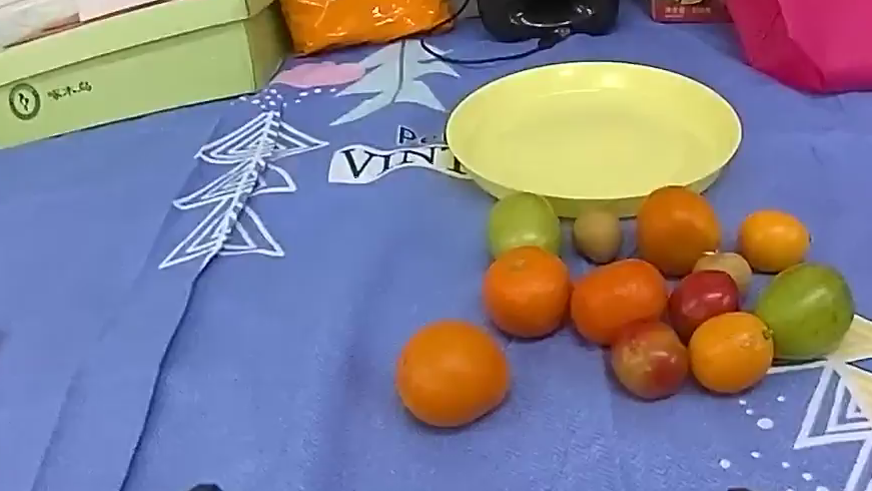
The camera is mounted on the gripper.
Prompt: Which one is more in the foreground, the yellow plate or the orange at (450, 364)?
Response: The orange

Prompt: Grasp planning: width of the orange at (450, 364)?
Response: ~43 mm

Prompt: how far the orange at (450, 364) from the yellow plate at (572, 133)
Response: ~244 mm

